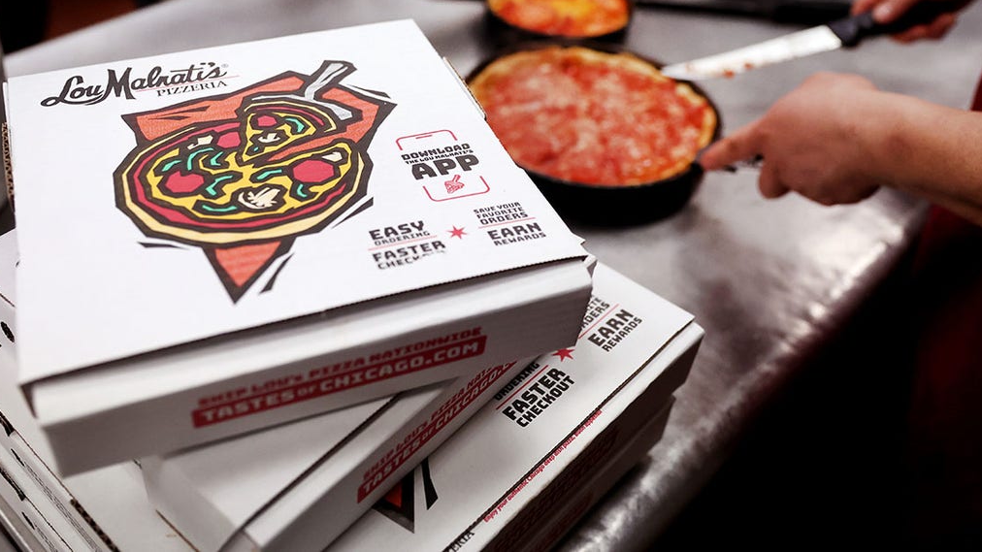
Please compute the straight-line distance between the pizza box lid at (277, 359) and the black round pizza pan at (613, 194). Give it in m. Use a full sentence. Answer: As the crow flies, the pizza box lid at (277, 359) to the black round pizza pan at (613, 194) is 0.477 m.
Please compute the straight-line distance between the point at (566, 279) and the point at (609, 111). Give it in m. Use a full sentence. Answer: As the crow flies, the point at (566, 279) to the point at (609, 111) is 0.548 m.
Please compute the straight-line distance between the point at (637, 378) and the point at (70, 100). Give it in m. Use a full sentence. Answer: As the crow flies, the point at (637, 378) to the point at (70, 100) is 0.400 m.
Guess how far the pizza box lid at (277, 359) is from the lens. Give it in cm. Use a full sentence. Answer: From the viewpoint of this photo, the pizza box lid at (277, 359) is 53.2 cm away.
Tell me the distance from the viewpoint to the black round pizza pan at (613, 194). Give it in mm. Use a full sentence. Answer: From the viewpoint of this photo, the black round pizza pan at (613, 194) is 945 mm away.
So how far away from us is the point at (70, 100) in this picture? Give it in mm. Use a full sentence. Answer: The camera sees the point at (70, 100) at a depth of 635 mm.
